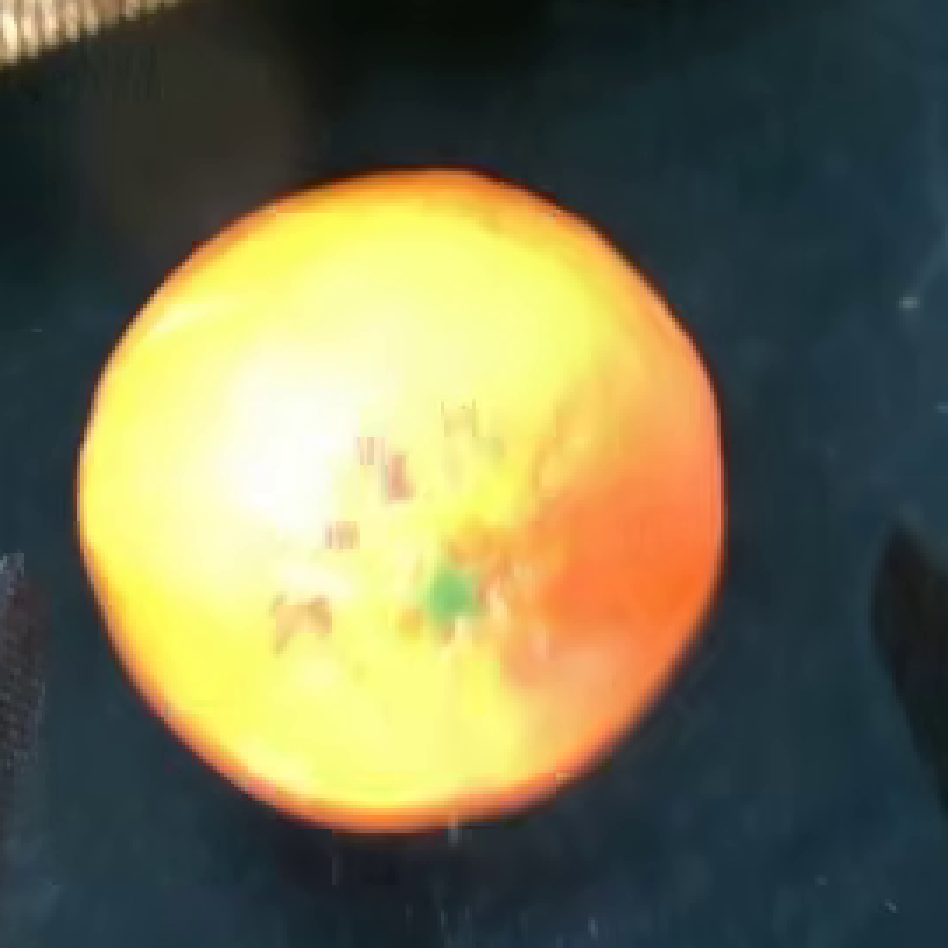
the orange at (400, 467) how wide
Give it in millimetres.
roughly 65 millimetres
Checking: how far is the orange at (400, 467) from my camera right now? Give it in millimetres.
Looks like 98 millimetres.
